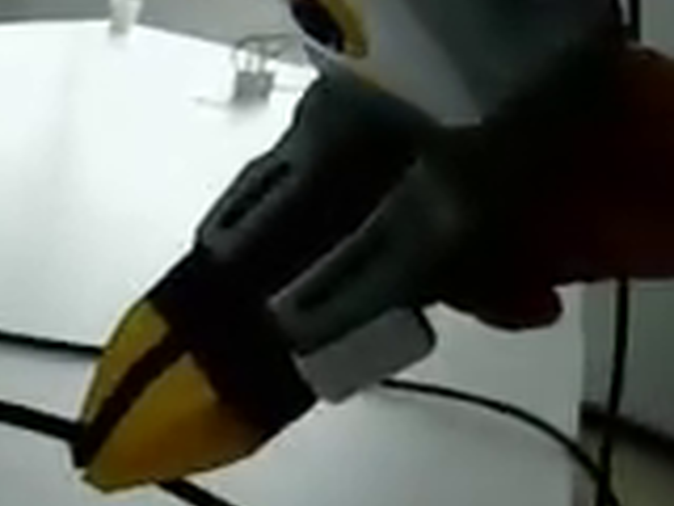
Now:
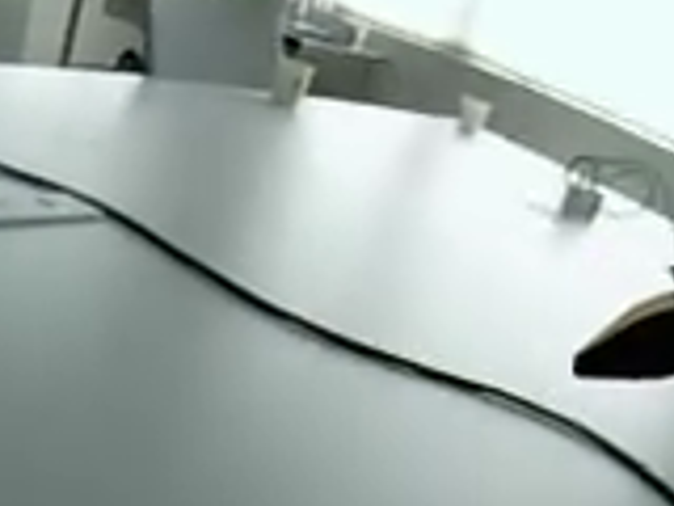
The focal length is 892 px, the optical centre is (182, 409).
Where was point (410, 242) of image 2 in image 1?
[72, 182]
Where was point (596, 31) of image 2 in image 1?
out of view
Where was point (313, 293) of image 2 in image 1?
out of view
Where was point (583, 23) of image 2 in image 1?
out of view
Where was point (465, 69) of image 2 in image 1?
out of view
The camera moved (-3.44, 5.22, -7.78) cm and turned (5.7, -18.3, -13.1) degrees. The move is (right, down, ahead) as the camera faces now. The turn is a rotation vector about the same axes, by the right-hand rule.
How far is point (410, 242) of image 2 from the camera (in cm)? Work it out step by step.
Match in image 1: (72, 182)
Lens distortion: too large to triangulate
Estimated depth: about 93.5 cm
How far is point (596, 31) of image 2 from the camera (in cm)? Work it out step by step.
Match in image 1: out of view, so can't triangulate
Estimated depth: about 239.4 cm
